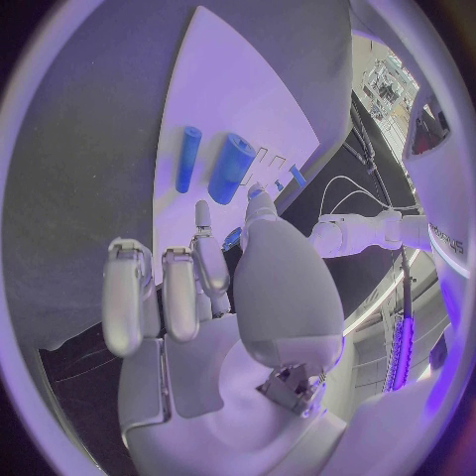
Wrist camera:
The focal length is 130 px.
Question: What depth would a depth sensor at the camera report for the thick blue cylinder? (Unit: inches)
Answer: 5.0 in, roughly.

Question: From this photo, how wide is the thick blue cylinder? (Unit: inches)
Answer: I'd put it at 1.3 in.

